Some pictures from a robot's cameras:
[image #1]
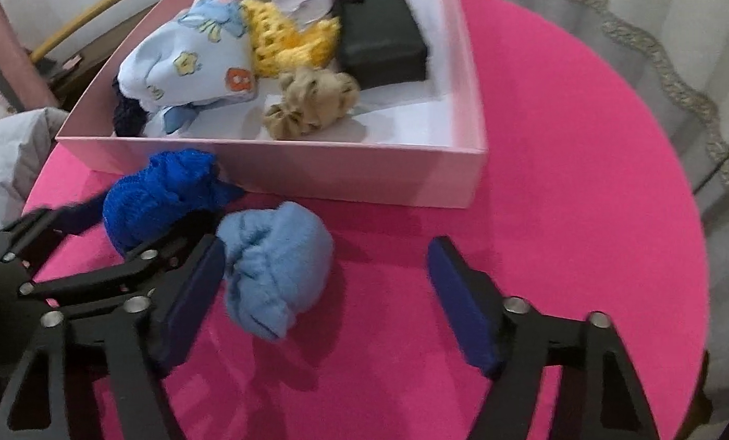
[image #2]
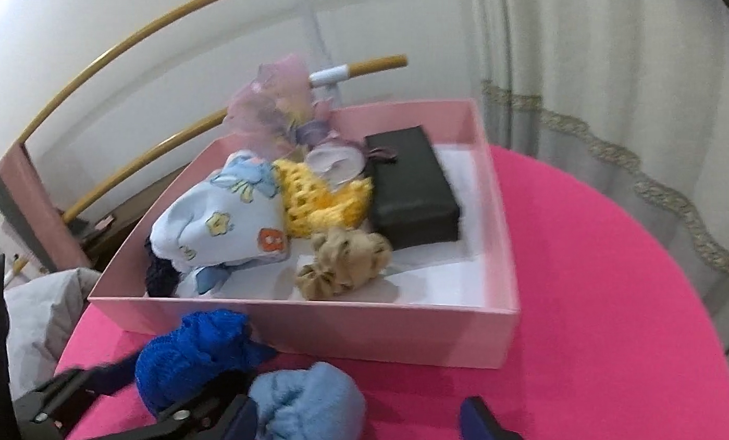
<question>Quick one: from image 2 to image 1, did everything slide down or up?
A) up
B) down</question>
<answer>A</answer>
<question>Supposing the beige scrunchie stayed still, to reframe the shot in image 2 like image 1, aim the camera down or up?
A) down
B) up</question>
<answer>A</answer>
